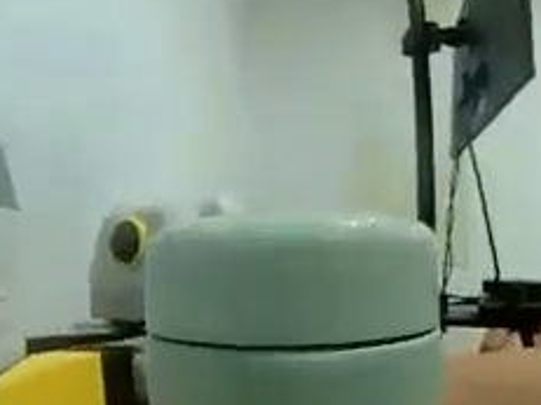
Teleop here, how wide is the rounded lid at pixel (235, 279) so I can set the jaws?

0.8 inches

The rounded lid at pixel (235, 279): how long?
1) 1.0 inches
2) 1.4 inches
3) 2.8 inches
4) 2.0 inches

4) 2.0 inches

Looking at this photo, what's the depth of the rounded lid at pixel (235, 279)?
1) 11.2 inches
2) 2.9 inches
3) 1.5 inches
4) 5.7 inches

2) 2.9 inches

